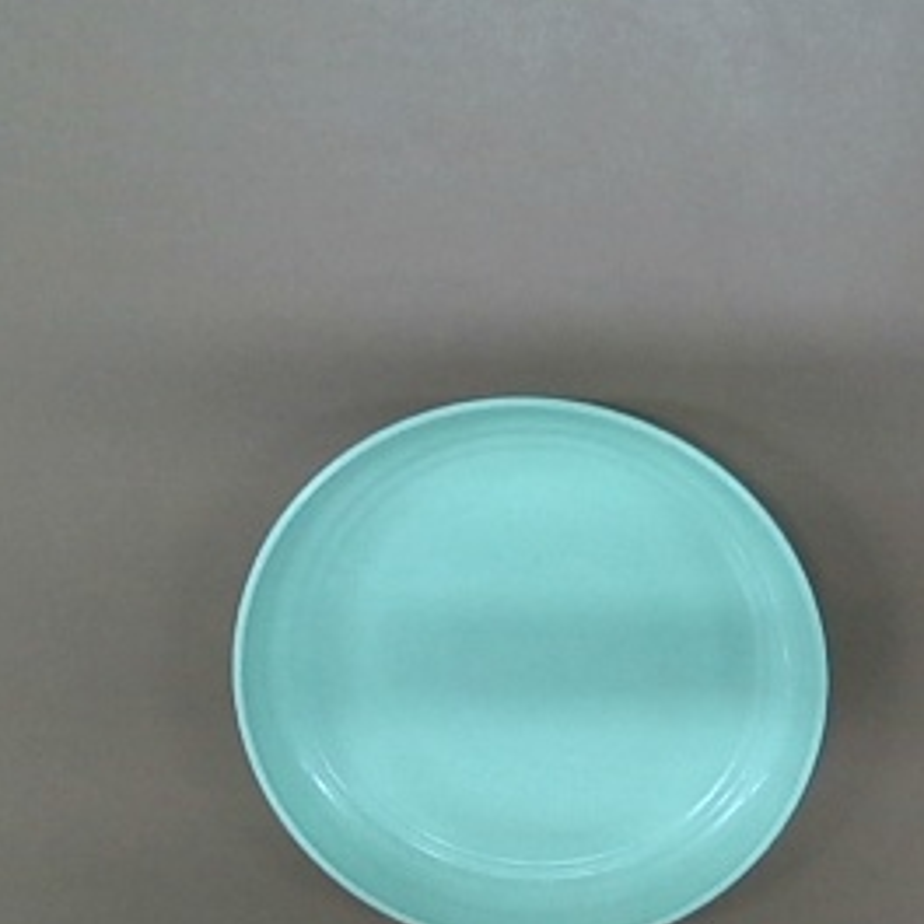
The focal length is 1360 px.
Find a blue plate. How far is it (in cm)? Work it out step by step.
Position in the image: (537, 652)
Endpoints: (236, 675), (824, 675)
Size in pixels = 824 - 236 = 588 px
Physical size: about 19.8 cm
Depth = focal length * physical size / size in pixels = 1360 * 19.8 / 588 = 45.8 cm
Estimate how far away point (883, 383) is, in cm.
45.1
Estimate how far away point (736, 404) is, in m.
0.45
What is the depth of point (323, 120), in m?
0.43
